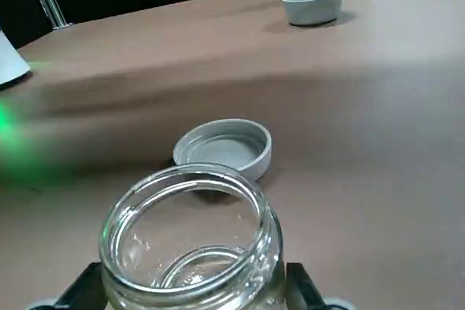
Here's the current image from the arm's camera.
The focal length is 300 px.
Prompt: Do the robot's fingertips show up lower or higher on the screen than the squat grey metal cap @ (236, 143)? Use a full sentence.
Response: The robot's fingertips are lower in the picture.

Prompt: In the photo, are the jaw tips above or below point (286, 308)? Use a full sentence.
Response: The jaw tips appear above point (286, 308) in the photo.

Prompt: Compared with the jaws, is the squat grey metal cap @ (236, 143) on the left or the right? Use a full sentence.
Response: Relative to the gripper, the squat grey metal cap @ (236, 143) is on the right.

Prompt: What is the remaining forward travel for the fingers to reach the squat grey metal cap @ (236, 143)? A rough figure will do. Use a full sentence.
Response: The axial distance from the jaws to the squat grey metal cap @ (236, 143) is 13 centimeters.

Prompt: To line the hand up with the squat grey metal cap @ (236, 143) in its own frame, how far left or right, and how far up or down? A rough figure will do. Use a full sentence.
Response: In the end effector's frame, pointing the fingers straight at the squat grey metal cap @ (236, 143) calls for a shift of 3 centimeters to the right and 5 centimeters up.

